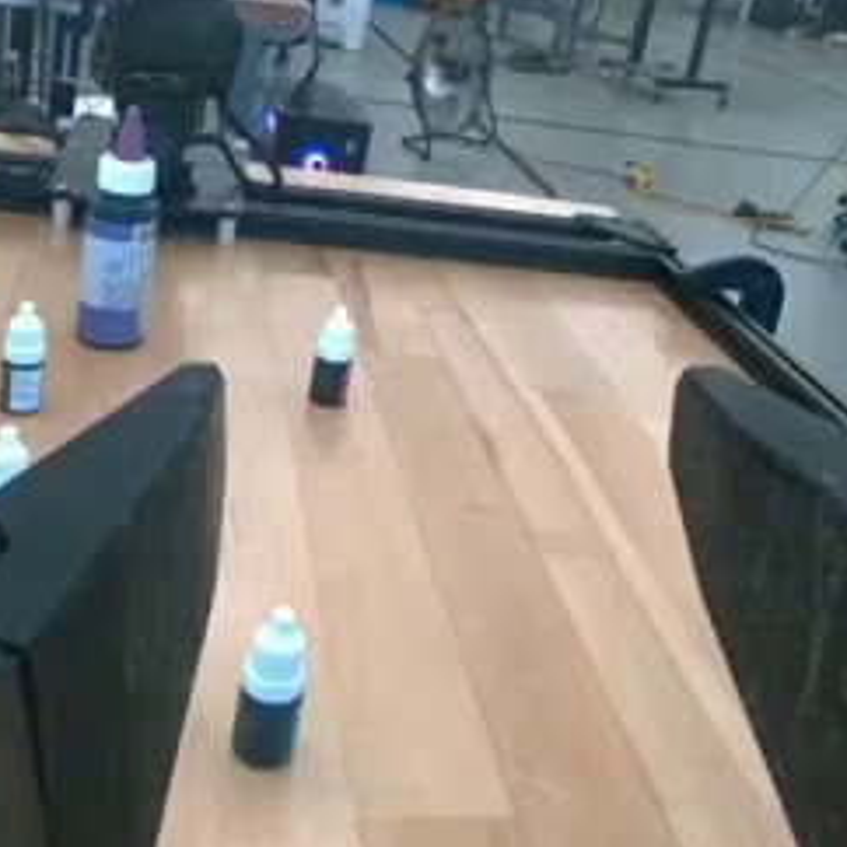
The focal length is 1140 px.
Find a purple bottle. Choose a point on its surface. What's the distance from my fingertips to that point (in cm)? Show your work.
Where the fingertips would meet: at (457, 451), depth ~ 10.9 cm
Purple bottle: at (124, 208), depth ~ 55.7 cm
Forward = object depth - fingertip depth = 55.7 - 10.9 = 44.8 cm
Right of the fingertips ~ -11.9 cm
Down from the fingertips ~ -4.2 cm
Straight-line distance = sqrt(forward**2 + right**2 + down**2) = sqrt(44.8**2 + (-11.9)**2 + (-4.2)**2) = 46.5 cm
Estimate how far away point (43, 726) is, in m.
0.062
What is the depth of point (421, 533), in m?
0.461
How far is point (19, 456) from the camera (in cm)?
39.3
